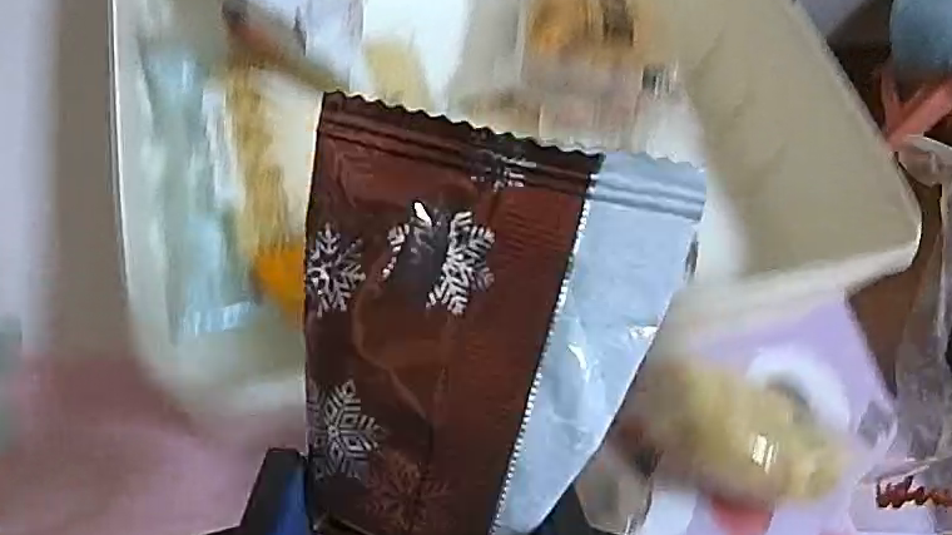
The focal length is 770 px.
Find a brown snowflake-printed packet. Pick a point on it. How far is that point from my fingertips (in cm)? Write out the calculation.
Where the fingertips would meet: at (399, 480), depth ≈ 13.1 cm
Brown snowflake-printed packet: at (479, 308), depth ≈ 10.2 cm
Forward = object depth − fingertip depth = 10.2 − 13.1 = -2.9 cm
Right of the fingertips ≈ 1.1 cm
Down from the fingertips ≈ -3.1 cm
Distance = √(forward² + right² + down²) = √((-2.9)² + 1.1² + (-3.1)²) = 4.4 cm
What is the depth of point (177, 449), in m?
0.283
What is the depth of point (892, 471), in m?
0.130
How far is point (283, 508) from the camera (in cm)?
10.1
